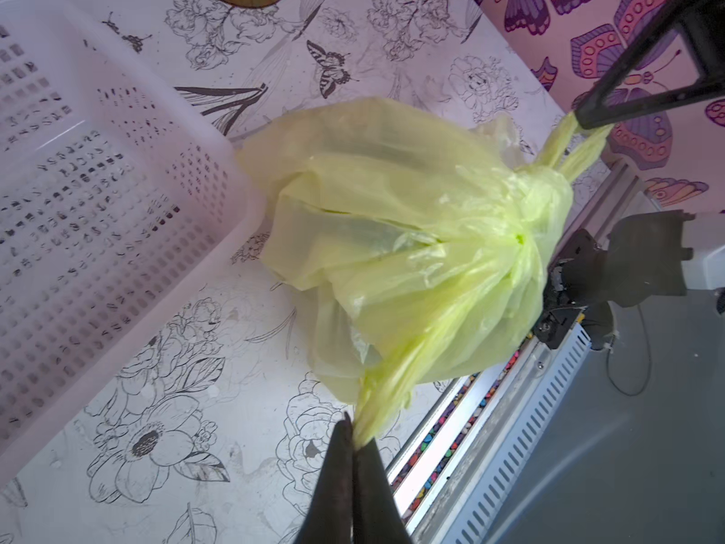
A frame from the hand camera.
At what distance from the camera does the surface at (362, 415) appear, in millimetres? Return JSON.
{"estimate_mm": 91}
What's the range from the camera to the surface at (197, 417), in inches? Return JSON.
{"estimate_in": 11.6}
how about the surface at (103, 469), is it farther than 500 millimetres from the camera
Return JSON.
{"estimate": false}
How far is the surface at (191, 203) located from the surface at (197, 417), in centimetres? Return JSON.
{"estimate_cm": 20.4}
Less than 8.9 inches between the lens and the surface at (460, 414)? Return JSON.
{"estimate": false}
